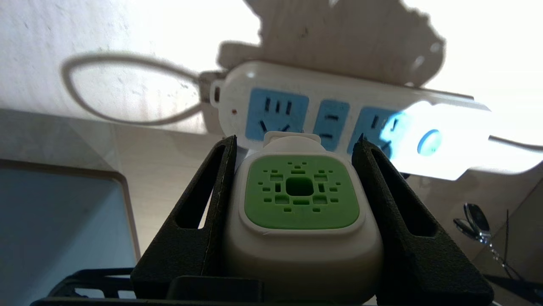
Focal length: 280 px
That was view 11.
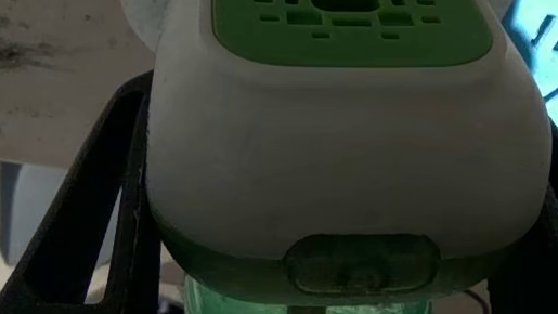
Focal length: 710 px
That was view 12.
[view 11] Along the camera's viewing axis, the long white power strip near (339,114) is 16.8 centimetres out.
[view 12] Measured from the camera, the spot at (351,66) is 8.7 centimetres away.
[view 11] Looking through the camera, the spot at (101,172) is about 119.7 centimetres away.
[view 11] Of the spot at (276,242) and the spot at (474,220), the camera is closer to the spot at (276,242).
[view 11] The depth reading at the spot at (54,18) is 16.2 centimetres.
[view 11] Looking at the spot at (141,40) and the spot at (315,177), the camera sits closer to the spot at (315,177).
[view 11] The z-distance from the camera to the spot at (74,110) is 19.7 centimetres.
